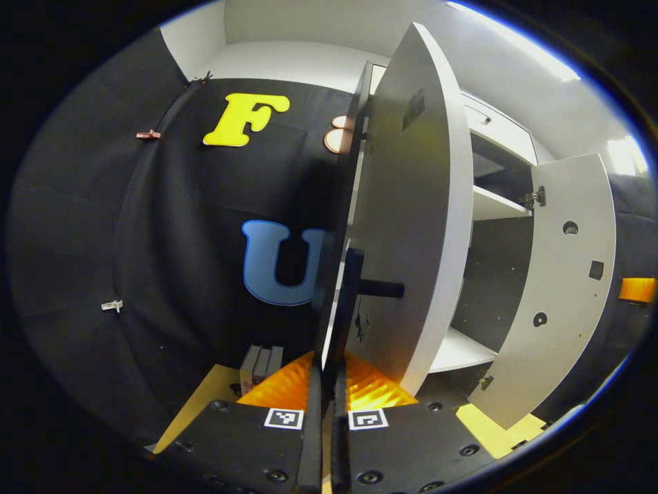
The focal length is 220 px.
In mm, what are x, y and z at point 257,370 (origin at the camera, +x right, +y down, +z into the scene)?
(-158, 303, 394)

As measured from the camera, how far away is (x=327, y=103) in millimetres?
671

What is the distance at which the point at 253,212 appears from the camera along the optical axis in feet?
2.079

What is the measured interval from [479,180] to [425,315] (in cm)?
73.9

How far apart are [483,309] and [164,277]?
97.9 centimetres

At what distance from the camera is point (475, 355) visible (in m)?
0.393

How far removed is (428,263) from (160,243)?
73.7cm

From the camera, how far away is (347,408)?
0.064 meters

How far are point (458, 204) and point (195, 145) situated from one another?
0.769 m

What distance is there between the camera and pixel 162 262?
0.557 m

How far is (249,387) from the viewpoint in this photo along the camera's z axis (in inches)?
15.21

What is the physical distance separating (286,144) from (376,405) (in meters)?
0.749

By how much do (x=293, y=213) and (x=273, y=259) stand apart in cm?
17.0

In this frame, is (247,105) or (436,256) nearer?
(436,256)

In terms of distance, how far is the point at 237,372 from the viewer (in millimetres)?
626

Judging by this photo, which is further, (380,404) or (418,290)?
(418,290)

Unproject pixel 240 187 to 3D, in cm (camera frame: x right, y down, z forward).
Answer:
(-26.7, -20.4, 61.5)

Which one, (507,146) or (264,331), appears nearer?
(507,146)

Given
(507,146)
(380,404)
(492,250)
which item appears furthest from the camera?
(492,250)

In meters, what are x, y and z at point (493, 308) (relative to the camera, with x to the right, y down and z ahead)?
(0.447, 0.188, 0.461)

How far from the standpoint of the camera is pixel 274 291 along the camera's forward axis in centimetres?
67.2

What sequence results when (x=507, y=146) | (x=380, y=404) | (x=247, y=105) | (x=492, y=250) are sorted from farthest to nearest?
(x=247, y=105) → (x=492, y=250) → (x=507, y=146) → (x=380, y=404)

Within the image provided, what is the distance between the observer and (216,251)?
612 mm
